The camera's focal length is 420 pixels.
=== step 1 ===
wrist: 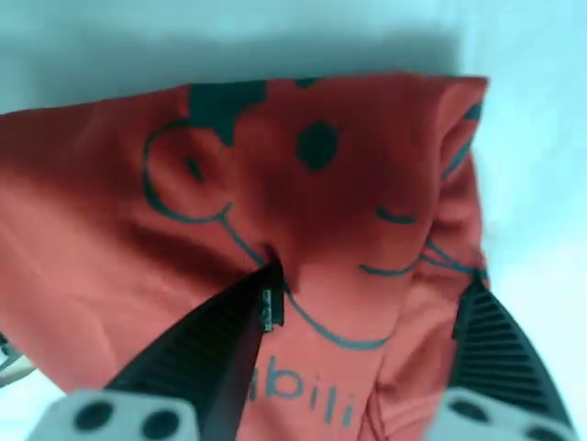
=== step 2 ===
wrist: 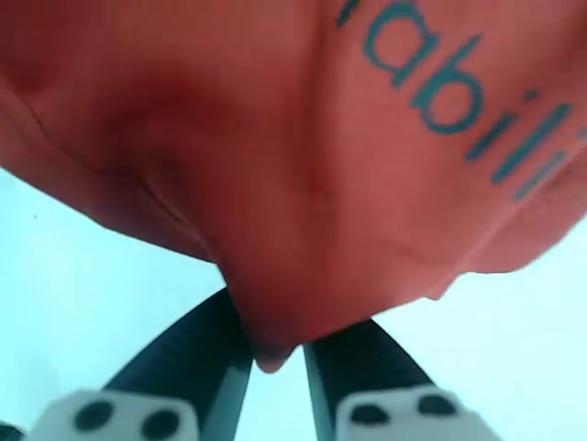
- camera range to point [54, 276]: 15.3 centimetres
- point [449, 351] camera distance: 15.2 centimetres
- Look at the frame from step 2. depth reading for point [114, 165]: 12.0 centimetres
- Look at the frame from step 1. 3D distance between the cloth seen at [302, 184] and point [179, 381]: 6.0 centimetres
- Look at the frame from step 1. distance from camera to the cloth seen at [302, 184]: 11.9 centimetres
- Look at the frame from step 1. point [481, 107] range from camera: 10.5 centimetres
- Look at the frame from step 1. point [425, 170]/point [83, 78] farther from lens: Point [83, 78]
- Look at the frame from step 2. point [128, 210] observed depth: 12.5 centimetres
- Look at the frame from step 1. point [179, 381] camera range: 8.5 centimetres
